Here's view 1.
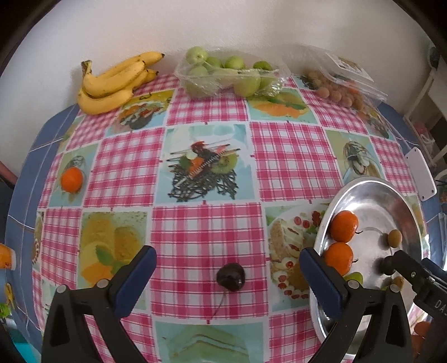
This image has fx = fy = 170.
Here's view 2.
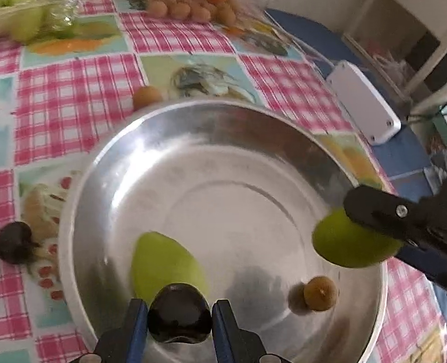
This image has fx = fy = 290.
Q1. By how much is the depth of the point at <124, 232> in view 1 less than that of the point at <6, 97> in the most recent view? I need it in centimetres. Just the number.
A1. 2.8

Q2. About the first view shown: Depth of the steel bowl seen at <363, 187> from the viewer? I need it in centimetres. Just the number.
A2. 16.8

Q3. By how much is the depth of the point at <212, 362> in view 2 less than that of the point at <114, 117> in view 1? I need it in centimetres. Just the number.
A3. 10.3

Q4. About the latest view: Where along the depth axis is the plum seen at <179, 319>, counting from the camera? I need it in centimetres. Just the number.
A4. 10.8

